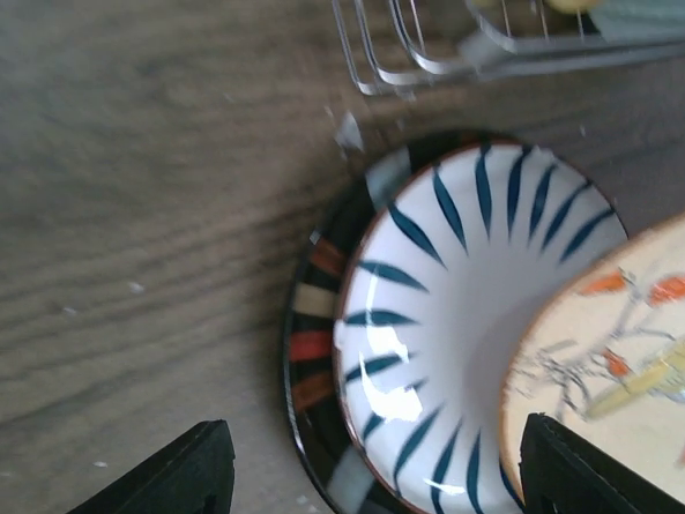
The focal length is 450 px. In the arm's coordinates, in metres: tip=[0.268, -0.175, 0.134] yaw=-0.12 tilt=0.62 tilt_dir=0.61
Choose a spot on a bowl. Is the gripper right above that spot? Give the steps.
Bowl: pixel (497, 224)
Going straight down, the gripper lands at: (246, 349)
Error right in the image: about 0.129 m
Error up in the image: about 0.059 m
Image right, in the arm's axes = (cos(yaw), sin(yaw)) = (cos(-0.12), sin(-0.12)) = (0.993, -0.120)
Image up, in the arm's axes = (-sin(yaw), cos(yaw)) = (0.120, 0.993)
Move = error right * image right + error up * image up = 0.129 * (0.993, -0.120) + 0.059 * (0.120, 0.993) = (0.135, 0.043) m
Target = tip + move = (0.268, -0.175) + (0.135, 0.043) = (0.403, -0.132) m
Length of the move = sqrt(0.135^2 + 0.043^2) = 0.142 m
Lined up (within 0.02 m)? 0.142 >= 0.02, so no
